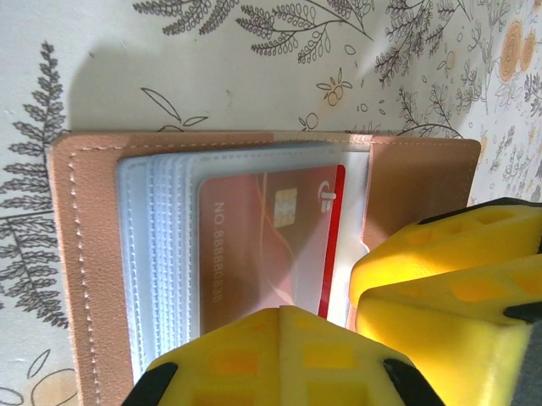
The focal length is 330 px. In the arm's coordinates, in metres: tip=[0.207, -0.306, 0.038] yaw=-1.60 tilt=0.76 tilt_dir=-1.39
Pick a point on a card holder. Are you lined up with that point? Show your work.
Card holder: pixel (88, 253)
Where the gripper would land if lowered straight down: (264, 313)
Error right in the picture ~ -0.040 m
Error up in the picture ~ 0.030 m
Picture right, in the arm's axes = (cos(yaw), sin(yaw)) = (cos(-1.60), sin(-1.60)) = (-0.029, -1.000)
Picture up, in the arm's axes = (-sin(yaw), cos(yaw)) = (1.000, -0.029)
Move = error right * picture right + error up * picture up = -0.040 * (-0.029, -1.000) + 0.030 * (1.000, -0.029) = (0.031, 0.039) m
New position = tip + move = (0.207, -0.306) + (0.031, 0.039) = (0.238, -0.267) m
Length of the move = sqrt(0.031**2 + 0.039**2) = 0.050 m
Lined up (within 0.02 m)? 0.050 >= 0.02, so no
